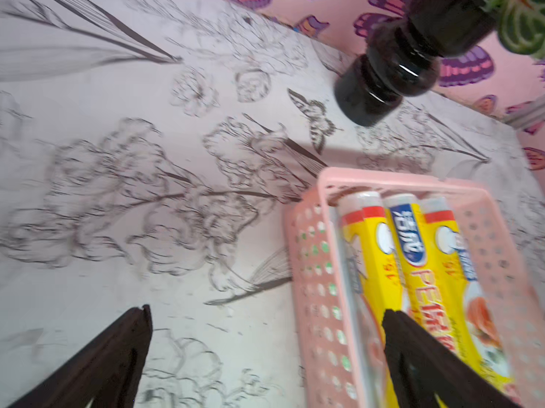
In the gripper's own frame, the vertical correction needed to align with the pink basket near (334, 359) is 10.9 cm down.
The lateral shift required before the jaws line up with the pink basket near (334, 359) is 5.1 cm right.
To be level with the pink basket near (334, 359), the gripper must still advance 4.9 cm.
